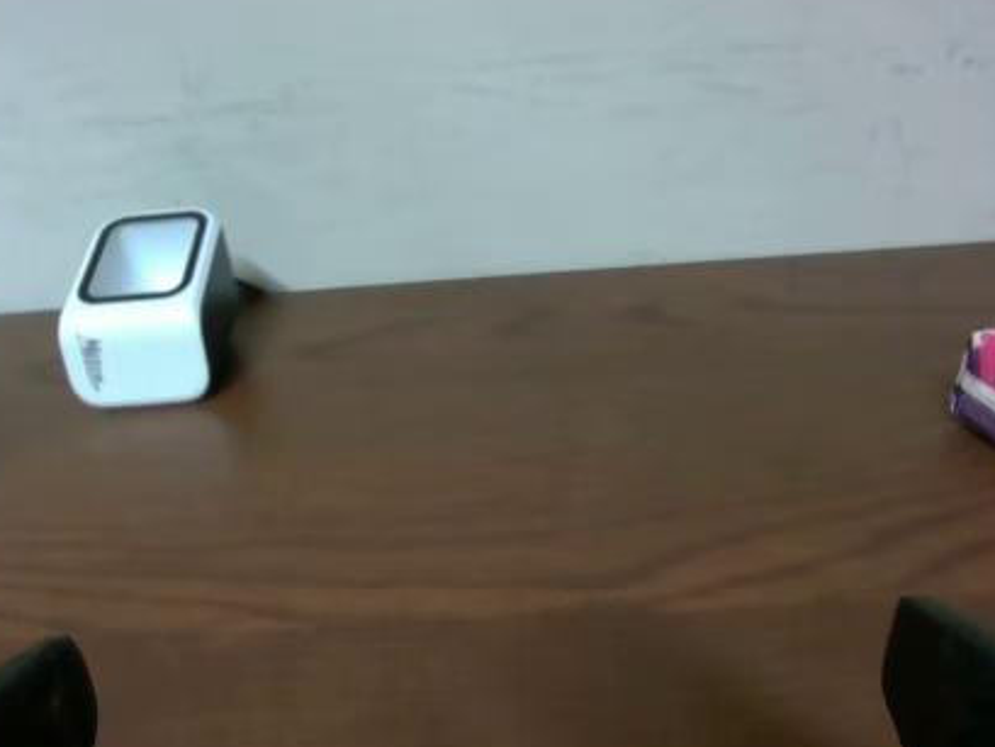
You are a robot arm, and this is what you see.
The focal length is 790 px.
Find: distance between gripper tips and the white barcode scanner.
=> around 43.5 cm
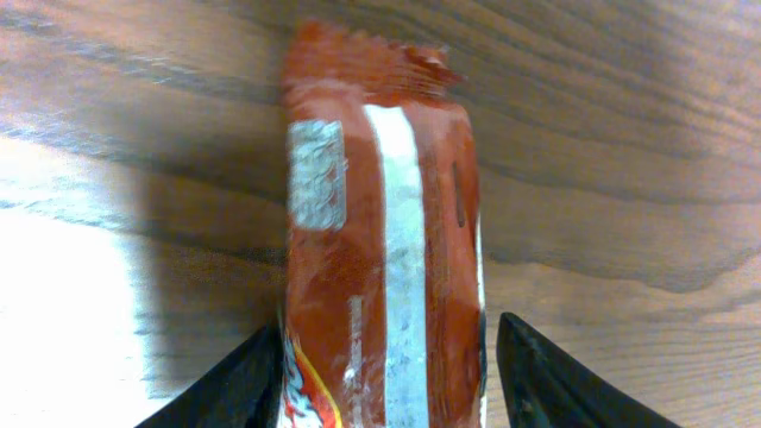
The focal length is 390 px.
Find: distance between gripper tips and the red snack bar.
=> around 1.9 cm
